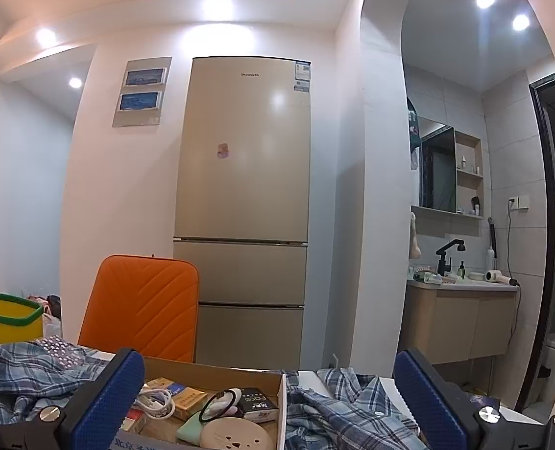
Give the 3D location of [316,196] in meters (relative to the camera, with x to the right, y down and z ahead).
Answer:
(0.217, -0.160, 1.685)

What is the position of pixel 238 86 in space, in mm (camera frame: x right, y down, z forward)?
(-157, -581, 1156)

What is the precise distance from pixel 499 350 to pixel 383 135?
137.2 cm

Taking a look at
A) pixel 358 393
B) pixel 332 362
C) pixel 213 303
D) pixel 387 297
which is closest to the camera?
pixel 358 393

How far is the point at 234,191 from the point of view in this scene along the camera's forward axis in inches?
44.40

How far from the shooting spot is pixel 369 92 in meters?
1.286

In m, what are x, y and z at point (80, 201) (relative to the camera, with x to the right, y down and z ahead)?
(-1.191, -0.177, 1.550)

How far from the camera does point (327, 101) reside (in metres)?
1.726

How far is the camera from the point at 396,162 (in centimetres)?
127.4

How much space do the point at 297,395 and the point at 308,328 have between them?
132.2cm

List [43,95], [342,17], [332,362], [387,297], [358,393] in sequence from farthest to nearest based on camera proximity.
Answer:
[43,95] → [342,17] → [332,362] → [387,297] → [358,393]

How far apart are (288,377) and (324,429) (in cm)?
17.6

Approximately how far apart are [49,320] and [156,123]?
183.6cm

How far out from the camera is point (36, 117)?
2389 millimetres

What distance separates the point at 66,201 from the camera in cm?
154.0

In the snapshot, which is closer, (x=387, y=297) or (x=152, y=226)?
(x=387, y=297)

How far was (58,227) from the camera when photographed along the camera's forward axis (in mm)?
2826

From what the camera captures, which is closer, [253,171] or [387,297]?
[253,171]

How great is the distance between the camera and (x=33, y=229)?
247.8 centimetres

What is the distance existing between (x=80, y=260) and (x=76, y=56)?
66.43 inches

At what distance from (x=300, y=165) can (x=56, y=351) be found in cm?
101.1

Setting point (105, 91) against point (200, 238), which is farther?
point (105, 91)

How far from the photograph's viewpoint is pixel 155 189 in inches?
62.83
